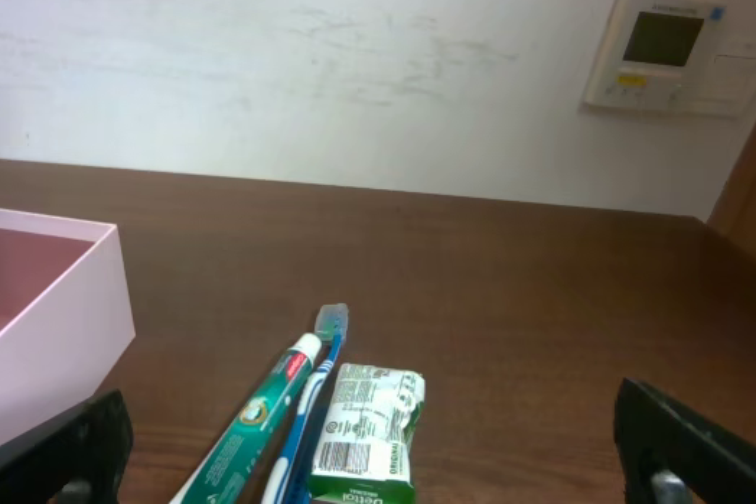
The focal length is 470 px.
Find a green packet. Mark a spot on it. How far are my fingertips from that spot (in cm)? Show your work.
Where the fingertips would meet: at (352, 414), depth ≈ 9.5 cm
Green packet: at (359, 474), depth ≈ 23.2 cm
Ahead = object depth - fingertip depth = 23.2 - 9.5 = 13.7 cm
Right of the fingertips ≈ 0.3 cm
Down from the fingertips ≈ 8.1 cm
Distance = √(ahead² + right² + down²) = √(13.7² + 0.3² + 8.1²) = 15.9 cm
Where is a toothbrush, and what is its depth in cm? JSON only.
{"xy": [331, 329], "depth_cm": 35.3}
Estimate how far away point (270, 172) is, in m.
0.615
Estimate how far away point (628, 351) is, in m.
0.396
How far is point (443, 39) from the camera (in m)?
0.544
